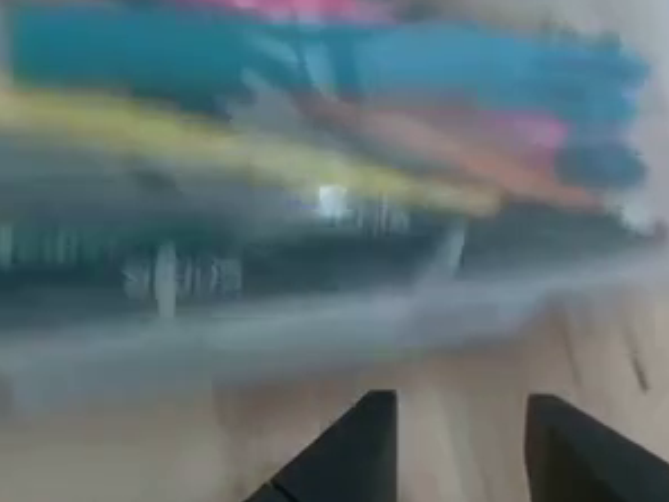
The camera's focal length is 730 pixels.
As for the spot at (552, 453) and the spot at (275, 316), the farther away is the spot at (275, 316).
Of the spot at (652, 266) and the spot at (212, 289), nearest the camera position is the spot at (212, 289).
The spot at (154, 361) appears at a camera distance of 133 millimetres.
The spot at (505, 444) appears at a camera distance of 145 millimetres.
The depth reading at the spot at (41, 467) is 123 millimetres.
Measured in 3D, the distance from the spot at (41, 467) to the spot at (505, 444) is 86 millimetres.
